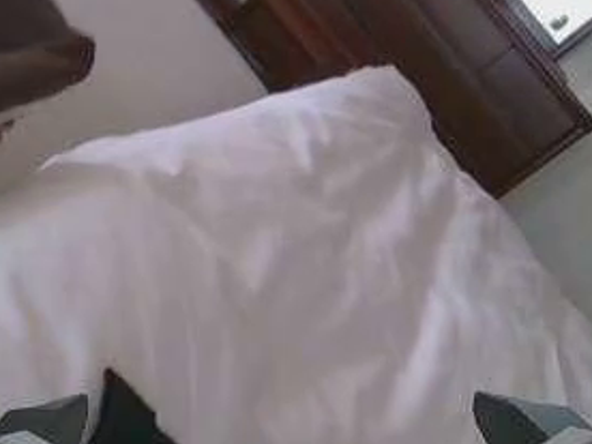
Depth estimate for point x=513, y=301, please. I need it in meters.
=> The depth is 1.127 m.
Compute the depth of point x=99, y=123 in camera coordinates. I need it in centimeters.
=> Looks like 91.5 cm.
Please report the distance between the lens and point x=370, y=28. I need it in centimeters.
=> Looks like 299.5 cm.
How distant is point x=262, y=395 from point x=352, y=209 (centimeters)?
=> Around 38.3 cm.
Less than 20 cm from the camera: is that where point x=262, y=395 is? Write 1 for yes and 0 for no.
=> 0
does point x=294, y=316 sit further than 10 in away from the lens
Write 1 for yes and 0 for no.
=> 1
